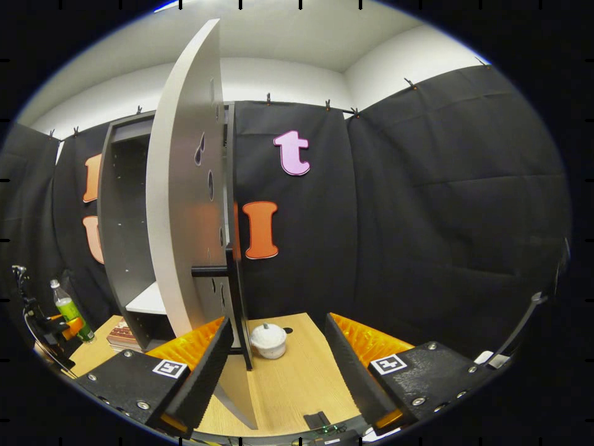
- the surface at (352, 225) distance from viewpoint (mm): 850
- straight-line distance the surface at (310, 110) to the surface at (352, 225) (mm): 605
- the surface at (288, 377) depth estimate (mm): 291
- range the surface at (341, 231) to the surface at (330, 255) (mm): 122
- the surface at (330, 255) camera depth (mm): 807
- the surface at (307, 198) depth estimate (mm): 748
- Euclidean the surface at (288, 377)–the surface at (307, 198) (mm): 656
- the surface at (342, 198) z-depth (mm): 821
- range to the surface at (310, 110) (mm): 748
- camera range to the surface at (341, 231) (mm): 827
